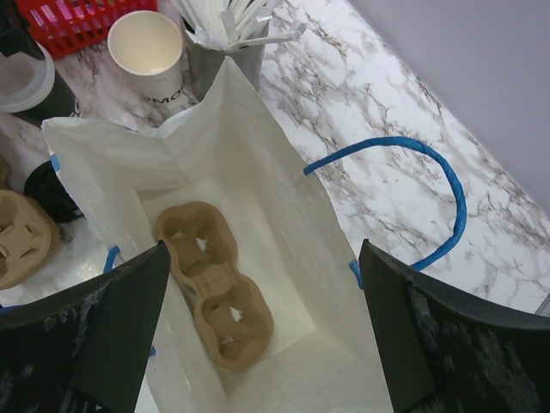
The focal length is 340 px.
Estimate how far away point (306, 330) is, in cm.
48.7
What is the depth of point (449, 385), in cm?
7.3
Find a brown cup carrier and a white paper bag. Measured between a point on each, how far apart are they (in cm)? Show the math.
Brown cup carrier: at (234, 320), depth ≈ 46.5 cm
White paper bag: at (321, 330), depth ≈ 47.4 cm
Offset across the image ≈ 12.3 cm
Depth offset = 47.4 - 46.5 = 0.9 cm
Distance = √(offset across the image² + depth offset²) = √(12.3² + 0.9²) = 12.3 cm
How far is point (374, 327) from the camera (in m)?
0.129
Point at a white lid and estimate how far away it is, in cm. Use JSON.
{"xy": [27, 77], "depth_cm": 35.7}
